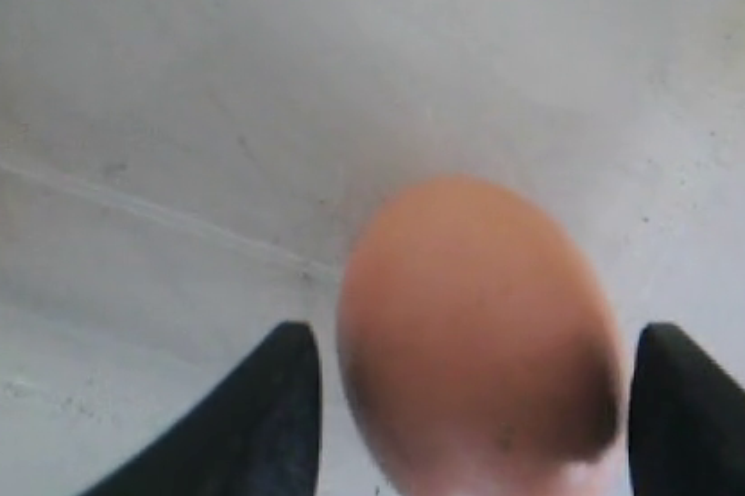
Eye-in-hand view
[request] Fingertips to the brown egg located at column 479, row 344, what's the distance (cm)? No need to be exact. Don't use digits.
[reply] two centimetres
